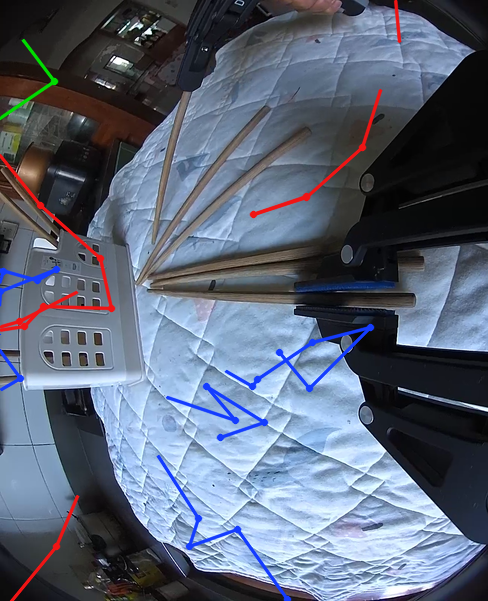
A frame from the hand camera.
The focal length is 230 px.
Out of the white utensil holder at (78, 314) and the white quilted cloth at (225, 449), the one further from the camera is the white utensil holder.
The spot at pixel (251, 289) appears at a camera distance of 15.7 centimeters.
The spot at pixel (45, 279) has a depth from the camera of 17.8 centimeters.
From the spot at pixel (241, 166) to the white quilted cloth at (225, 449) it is 23.7 centimeters.
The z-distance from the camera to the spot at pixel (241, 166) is 17.8 centimeters.
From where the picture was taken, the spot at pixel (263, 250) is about 15.4 centimeters away.
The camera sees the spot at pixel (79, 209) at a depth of 77.3 centimeters.
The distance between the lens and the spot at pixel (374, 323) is 6.9 centimeters.
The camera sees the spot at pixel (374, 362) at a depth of 6.3 centimeters.
